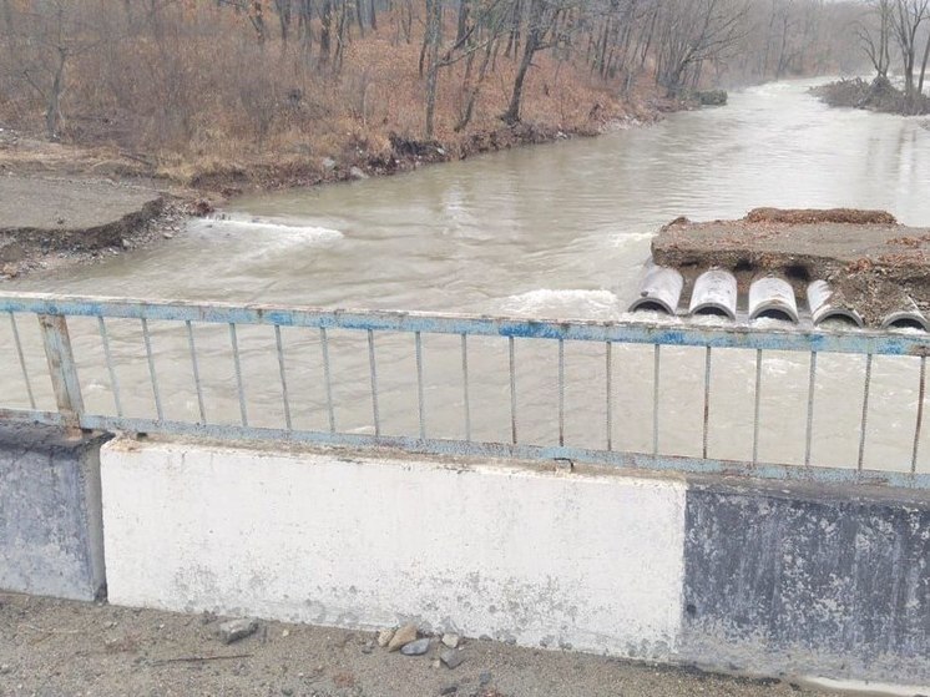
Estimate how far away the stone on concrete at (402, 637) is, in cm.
355.9
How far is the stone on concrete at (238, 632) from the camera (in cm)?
362.7
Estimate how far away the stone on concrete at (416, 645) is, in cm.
350.8
